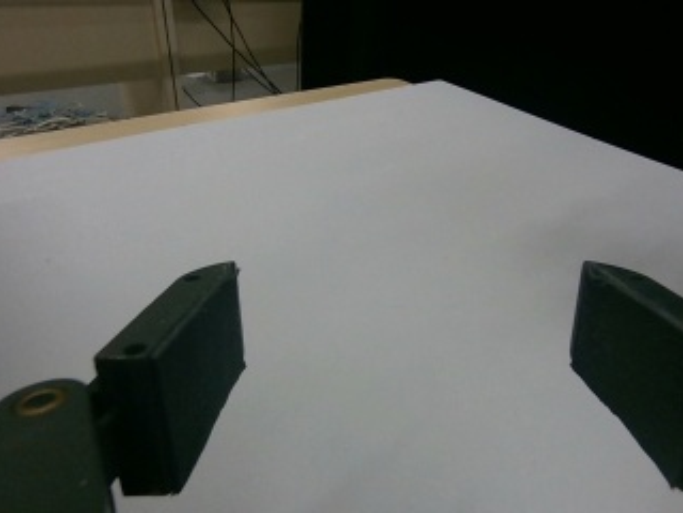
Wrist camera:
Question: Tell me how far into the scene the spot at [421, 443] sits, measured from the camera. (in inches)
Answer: 8.3 in.

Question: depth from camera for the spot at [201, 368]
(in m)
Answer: 0.081 m.

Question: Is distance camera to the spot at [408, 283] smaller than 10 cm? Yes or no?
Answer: No.

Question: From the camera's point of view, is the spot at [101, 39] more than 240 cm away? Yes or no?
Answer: No.

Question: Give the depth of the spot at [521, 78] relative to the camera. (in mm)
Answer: 1088 mm.

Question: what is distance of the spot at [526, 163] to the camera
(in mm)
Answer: 473 mm.

